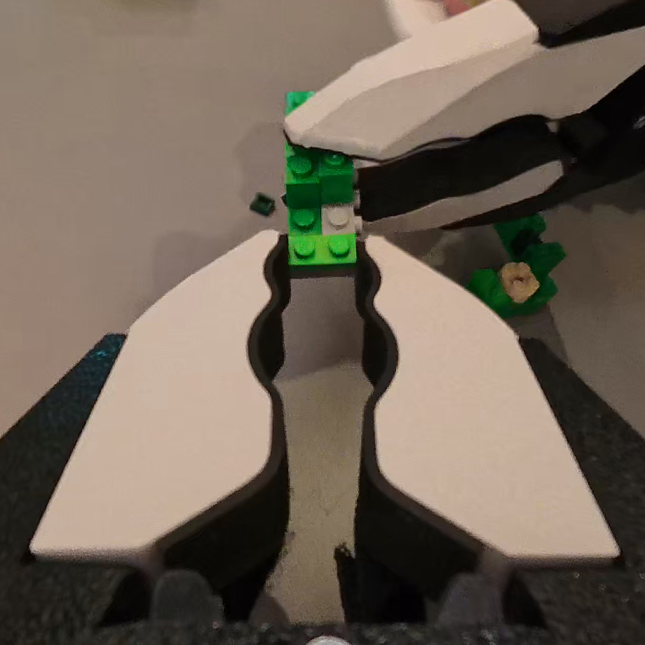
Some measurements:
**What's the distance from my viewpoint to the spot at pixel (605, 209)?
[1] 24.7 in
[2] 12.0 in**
2

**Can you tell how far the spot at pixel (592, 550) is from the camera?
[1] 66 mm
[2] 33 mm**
1

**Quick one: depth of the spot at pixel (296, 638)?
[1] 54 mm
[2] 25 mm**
1

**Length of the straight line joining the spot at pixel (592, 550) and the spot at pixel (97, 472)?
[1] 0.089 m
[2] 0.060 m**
2

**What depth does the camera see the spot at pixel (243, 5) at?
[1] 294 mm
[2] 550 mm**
1

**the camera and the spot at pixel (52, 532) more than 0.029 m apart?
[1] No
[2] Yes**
2

